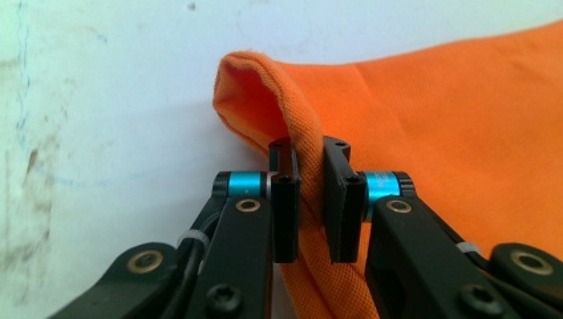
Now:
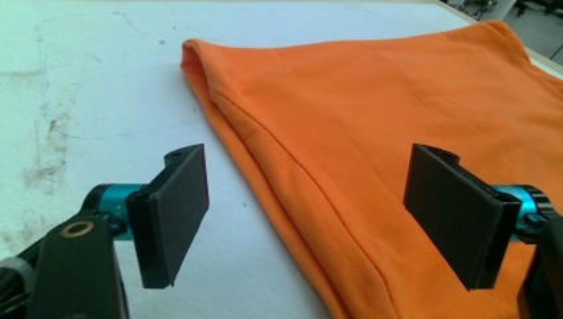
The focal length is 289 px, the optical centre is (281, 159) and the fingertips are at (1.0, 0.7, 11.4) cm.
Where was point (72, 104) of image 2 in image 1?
[63, 118]
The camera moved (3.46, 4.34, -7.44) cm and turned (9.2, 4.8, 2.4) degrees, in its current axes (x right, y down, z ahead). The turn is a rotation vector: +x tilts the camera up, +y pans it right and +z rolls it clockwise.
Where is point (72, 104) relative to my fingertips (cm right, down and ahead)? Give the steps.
Same point in image 1: (63, 118)
Lens distortion: small
With the camera's turn undone = (63, 118) rotated by (-9.2, -4.8, -2.4) degrees = (24, 174)
Disparity in y = 174 - 104 = 70 px
Pixels from centre = 174 - 159 = 15 px
Depth = (focal length · move down - pixels from centre · move ahead) / disparity = (289 · 4.34 - 15 · (-7.44)) / 70 = (1254.26 - (-111.6)) / 70 = 1365.86 / 70 = 19.5 cm
Right of the camera ≈ -14.3 cm
Down from the camera ≈ -3.8 cm
Offset = (right, down, depth) - fingertips = (-14.3, -3.8, 19.5) - (1.0, 0.7, 11.4) = (-15.3, -4.5, 8.1) cm
Between the fingers? no
